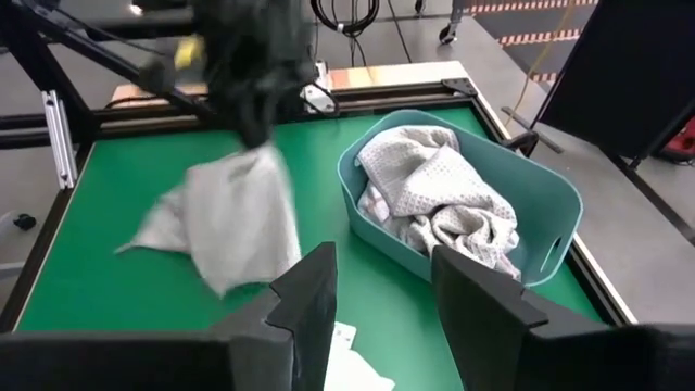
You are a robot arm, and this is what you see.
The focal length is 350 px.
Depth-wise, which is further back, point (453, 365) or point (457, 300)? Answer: point (453, 365)
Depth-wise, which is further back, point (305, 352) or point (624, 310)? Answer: point (624, 310)
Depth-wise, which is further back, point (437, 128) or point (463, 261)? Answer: point (437, 128)
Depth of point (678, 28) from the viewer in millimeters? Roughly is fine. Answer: 1424 millimetres
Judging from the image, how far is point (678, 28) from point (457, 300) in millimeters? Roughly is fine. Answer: 2003 millimetres
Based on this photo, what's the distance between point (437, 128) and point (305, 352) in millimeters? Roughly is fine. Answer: 486 millimetres
